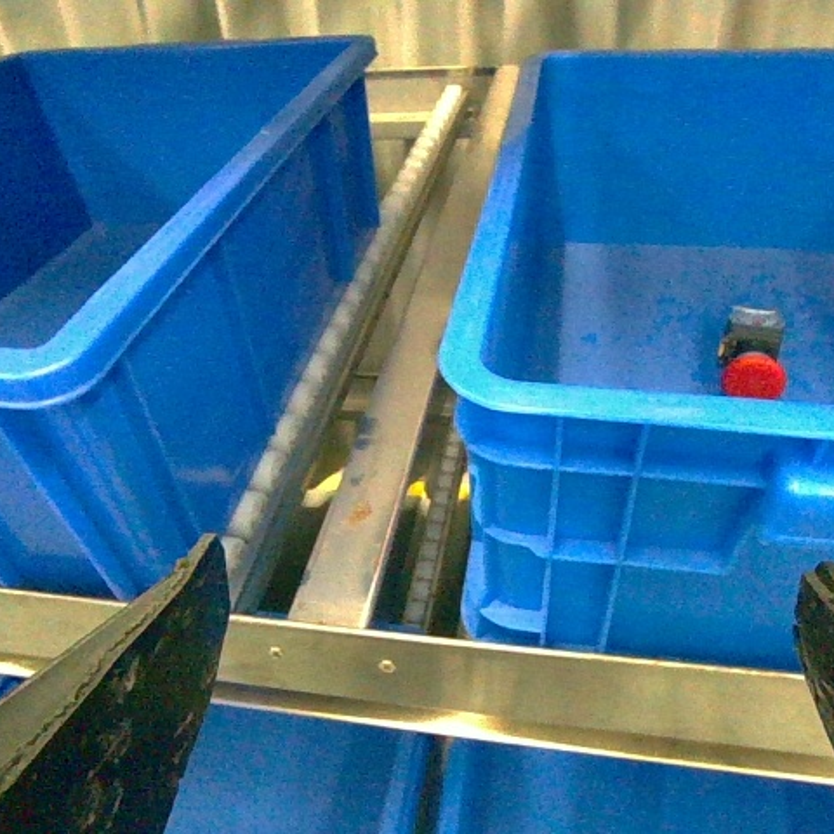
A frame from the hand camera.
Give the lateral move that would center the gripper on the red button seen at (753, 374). Right by 18 cm
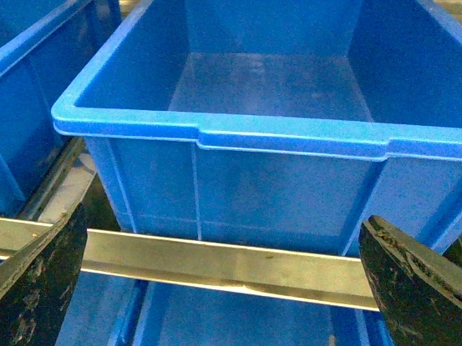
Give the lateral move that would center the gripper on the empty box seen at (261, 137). Right by 3 cm
